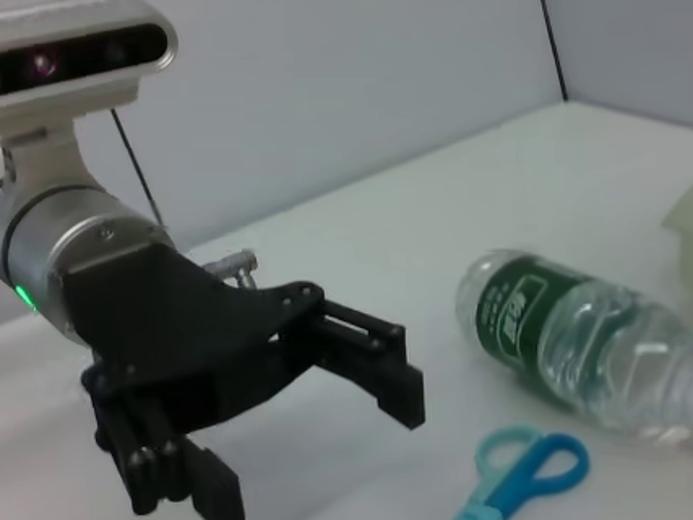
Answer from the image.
Estimate how far the point at [55, 265] lies from the point at [435, 132] in the physical scene. No need to be exact.
58 cm

Estimate how far the point at [307, 177] lies from the point at [403, 231] in the physical scene. No need to be exact.
17 cm

Estimate how far the point at [7, 98] lies from the point at [352, 296] in the physical scene. No need to be exact.
35 cm

How far from the camera would you say the point at [435, 132] is? No need to be exact.
92 cm

What distance separates the point at [55, 265] from the camera? No need to be exact.
38 cm

